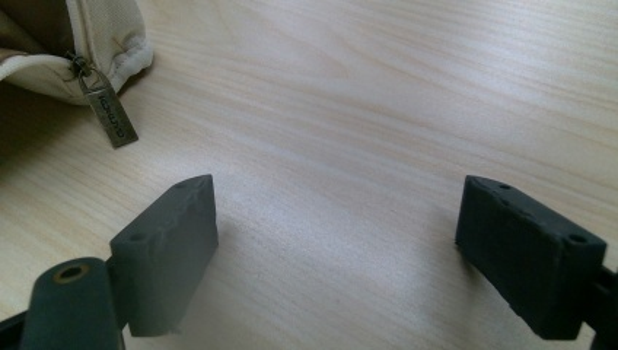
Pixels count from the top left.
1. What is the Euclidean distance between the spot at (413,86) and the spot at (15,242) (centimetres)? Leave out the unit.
20.5
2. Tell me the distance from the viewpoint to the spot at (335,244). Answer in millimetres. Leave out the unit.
132
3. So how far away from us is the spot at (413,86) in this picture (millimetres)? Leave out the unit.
170
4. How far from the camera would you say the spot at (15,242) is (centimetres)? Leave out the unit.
14.1
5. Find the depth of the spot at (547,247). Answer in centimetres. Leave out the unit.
6.6
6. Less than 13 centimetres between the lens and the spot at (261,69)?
No.
